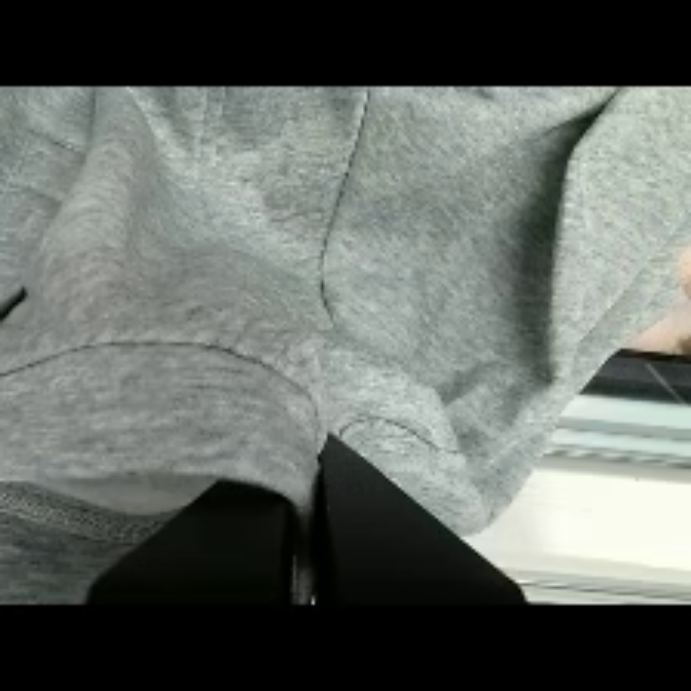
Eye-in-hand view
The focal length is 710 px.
The camera sees the surface at (587,146) at a depth of 27.9 cm.
The estimated distance from the surface at (587,146) to the surface at (612,377) is 14.0 cm.
The surface at (217,189) and the surface at (621,541) are 30.7 cm apart.
